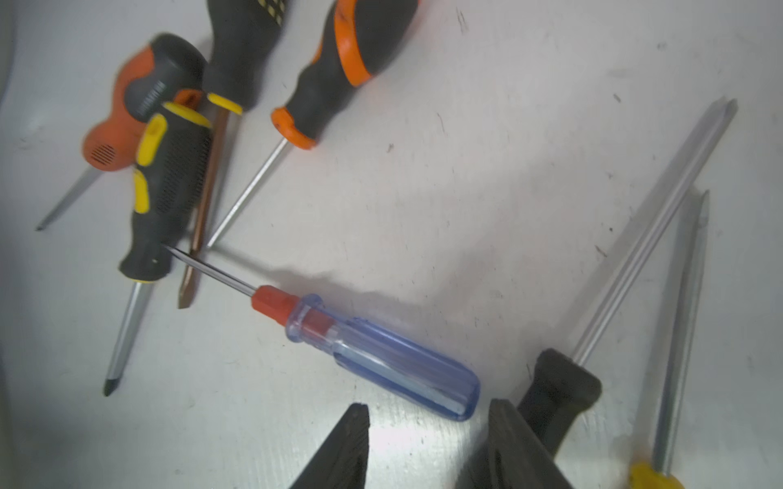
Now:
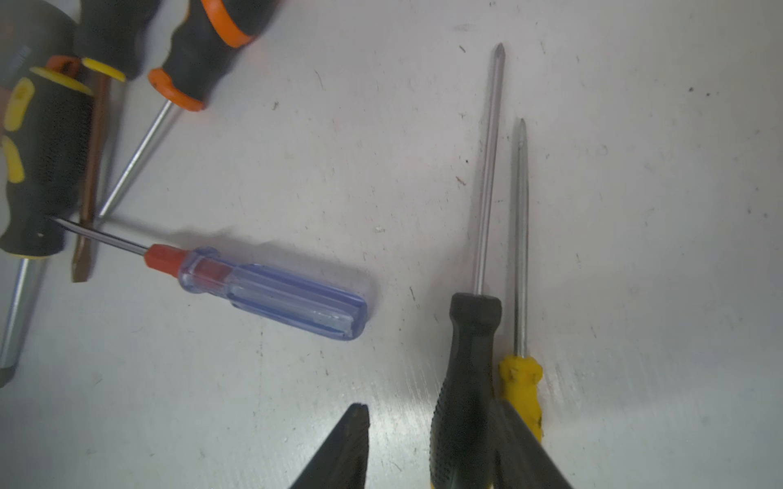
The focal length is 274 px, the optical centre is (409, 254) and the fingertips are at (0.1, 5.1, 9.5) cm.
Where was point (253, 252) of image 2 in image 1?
[353, 300]
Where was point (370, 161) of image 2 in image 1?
[491, 217]
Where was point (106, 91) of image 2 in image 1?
[224, 123]
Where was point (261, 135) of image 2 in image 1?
[372, 179]
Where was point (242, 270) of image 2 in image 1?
[350, 329]
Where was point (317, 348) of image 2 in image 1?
[413, 413]
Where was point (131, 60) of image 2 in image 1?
[248, 93]
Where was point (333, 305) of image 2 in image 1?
[446, 380]
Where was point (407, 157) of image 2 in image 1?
[536, 217]
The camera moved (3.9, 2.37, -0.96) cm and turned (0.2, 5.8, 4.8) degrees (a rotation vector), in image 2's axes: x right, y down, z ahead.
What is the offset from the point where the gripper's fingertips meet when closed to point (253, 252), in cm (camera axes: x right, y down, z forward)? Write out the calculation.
Match in image 1: (353, 300)
Lens distortion: small
Corrected for the turn = (353, 300) rotated by (-0.2, -5.8, -4.8) degrees = (328, 308)
Shift in x = 328 - 253 = 75 px
Pixels from centre = 328 - 409 = -81 px
Depth = (focal length * move right - pixels from centre * move ahead) / shift = (274 * 3.9 - (-81) * (-0.96)) / 75 = (1068.6 - 77.76) / 75 = 990.84 / 75 = 13.2 cm
Right of the camera = (x - centre x) * depth / focal length = (253 - 409) * 13.2 / 274 = -7.5 cm
Down from the camera = (y - centre y) * depth / focal length = (252 - 254) * 13.2 / 274 = -0.1 cm
From the fingertips = (right, down, depth) - fingertips = (-7.5, -0.1, 13.2) - (0.1, 5.1, 9.5) = (-7.6, -5.2, 3.7) cm
Between the fingers? no
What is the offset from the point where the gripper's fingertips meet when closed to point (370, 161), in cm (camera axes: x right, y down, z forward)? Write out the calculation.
Match in image 1: (491, 217)
Lens distortion: small
Corrected for the turn = (491, 217) rotated by (-0.2, -5.8, -4.8) degrees = (458, 213)
Shift in x = 458 - 370 = 88 px
Pixels from centre = 458 - 409 = 49 px
Depth = (focal length * move right - pixels from centre * move ahead) / shift = (274 * 3.9 - 49 * (-0.96)) / 88 = (1068.6 - (-47.04)) / 88 = 1115.64 / 88 = 12.7 cm
Right of the camera ≈ -1.8 cm
Down from the camera ≈ -4.0 cm
From the fingertips = (right, down, depth) - fingertips = (-1.8, -4.0, 12.7) - (0.1, 5.1, 9.5) = (-1.9, -9.1, 3.2) cm
Between the fingers? no
